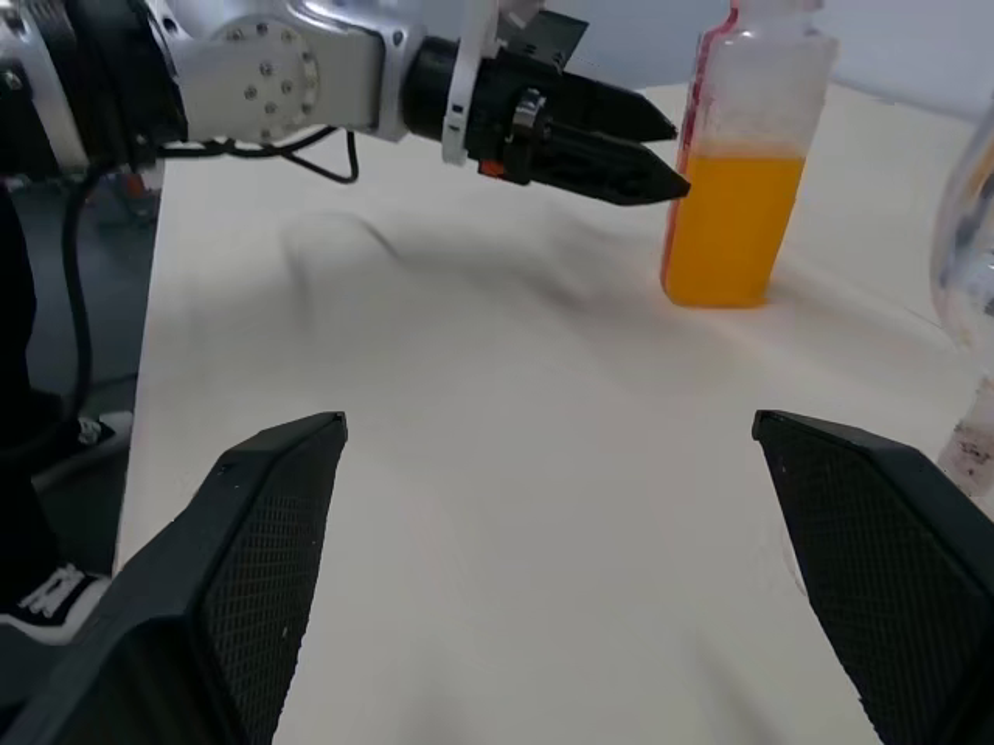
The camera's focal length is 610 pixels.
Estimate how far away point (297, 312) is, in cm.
31.6
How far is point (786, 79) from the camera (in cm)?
27.3
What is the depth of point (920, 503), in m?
0.067
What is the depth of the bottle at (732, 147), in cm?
29.3
